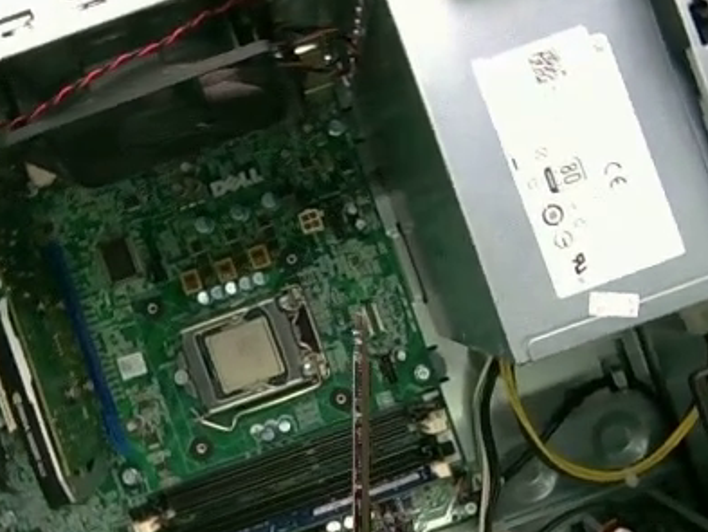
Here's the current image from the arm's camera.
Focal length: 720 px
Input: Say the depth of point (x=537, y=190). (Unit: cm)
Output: Depth: 22.6 cm.
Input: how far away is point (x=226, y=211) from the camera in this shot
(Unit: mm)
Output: It's about 361 mm away.
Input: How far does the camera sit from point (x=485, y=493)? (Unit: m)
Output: Depth: 0.354 m.
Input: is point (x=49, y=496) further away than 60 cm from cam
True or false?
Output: false
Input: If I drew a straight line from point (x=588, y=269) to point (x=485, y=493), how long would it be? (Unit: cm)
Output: Best guess: 17.0 cm.
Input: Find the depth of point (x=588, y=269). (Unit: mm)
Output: It's roughly 225 mm from the lens.
